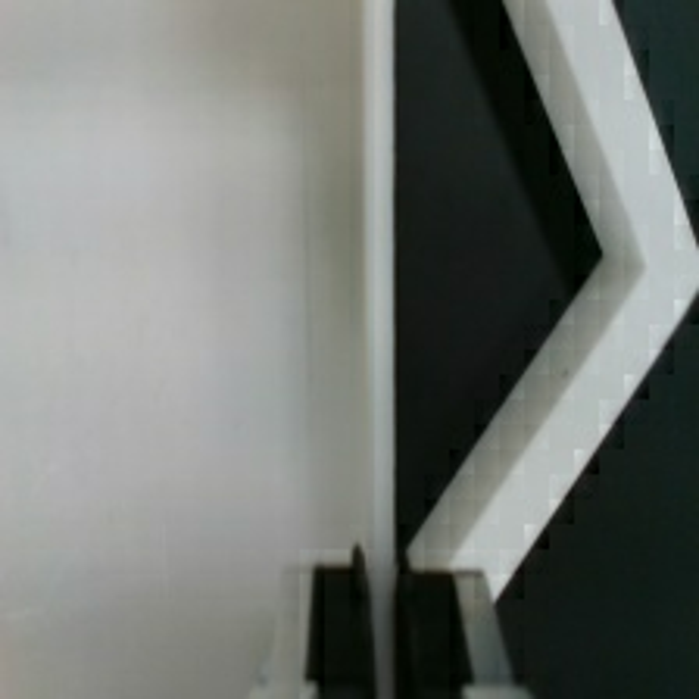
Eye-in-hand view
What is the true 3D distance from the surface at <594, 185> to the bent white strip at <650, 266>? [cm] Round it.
3cm or so.
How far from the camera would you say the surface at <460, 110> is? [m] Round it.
I'd estimate 0.21m.
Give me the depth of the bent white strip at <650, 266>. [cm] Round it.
20cm.
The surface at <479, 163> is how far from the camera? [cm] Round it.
Roughly 21cm from the viewpoint.
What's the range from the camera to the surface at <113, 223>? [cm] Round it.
Roughly 14cm.
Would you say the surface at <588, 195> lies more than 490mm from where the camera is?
no
